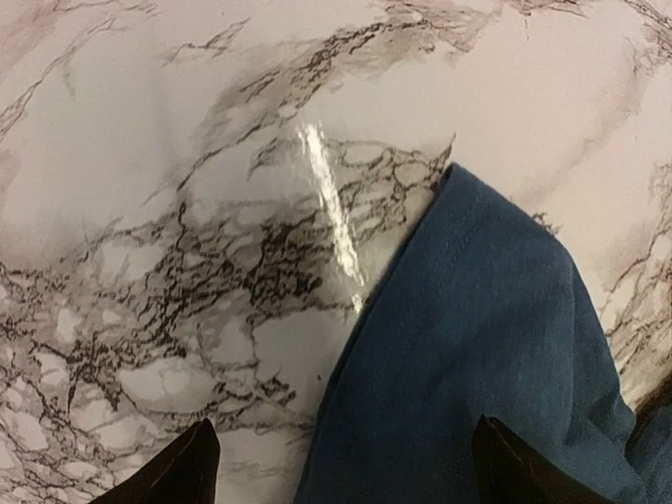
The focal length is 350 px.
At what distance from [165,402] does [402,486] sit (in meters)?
0.10

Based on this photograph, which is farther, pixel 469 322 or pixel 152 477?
pixel 469 322

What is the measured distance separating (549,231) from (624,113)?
0.278 feet

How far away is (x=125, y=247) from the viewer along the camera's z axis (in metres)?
0.11

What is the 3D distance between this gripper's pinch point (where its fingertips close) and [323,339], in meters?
0.04

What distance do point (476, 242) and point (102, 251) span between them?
136 mm

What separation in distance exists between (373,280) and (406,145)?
0.05 m

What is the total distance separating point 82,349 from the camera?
11.1 cm

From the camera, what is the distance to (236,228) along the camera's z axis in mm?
115

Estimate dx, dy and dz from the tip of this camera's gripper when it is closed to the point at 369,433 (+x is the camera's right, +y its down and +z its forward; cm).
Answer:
(0.9, 1.1, 2.7)

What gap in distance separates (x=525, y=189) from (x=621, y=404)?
0.12 m

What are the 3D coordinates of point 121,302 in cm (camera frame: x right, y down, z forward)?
(-8.1, 1.6, 11.2)

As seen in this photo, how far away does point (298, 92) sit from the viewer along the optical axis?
0.11 meters

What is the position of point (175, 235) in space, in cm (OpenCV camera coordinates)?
(-5.7, -0.8, 11.3)

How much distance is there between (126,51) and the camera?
10.6 centimetres

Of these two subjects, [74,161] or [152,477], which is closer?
[152,477]

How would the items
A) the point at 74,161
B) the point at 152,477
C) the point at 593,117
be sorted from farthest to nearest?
the point at 593,117
the point at 74,161
the point at 152,477

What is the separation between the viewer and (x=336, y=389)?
12.1 cm

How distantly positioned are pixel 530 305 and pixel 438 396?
4.9 centimetres

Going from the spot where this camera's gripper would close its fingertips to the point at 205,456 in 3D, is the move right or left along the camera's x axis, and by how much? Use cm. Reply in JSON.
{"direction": "left", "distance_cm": 4.0}

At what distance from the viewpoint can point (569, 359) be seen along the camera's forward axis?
0.403 feet

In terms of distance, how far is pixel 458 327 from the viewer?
12.0 centimetres

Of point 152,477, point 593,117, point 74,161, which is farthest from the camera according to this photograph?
point 593,117

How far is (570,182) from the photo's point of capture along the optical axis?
0.415 feet

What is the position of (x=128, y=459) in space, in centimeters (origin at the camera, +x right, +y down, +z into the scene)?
(-9.1, 8.5, 11.5)

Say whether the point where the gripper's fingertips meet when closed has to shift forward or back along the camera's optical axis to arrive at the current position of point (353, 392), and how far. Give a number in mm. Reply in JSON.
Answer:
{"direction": "forward", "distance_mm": 28}

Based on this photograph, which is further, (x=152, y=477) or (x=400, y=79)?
(x=400, y=79)
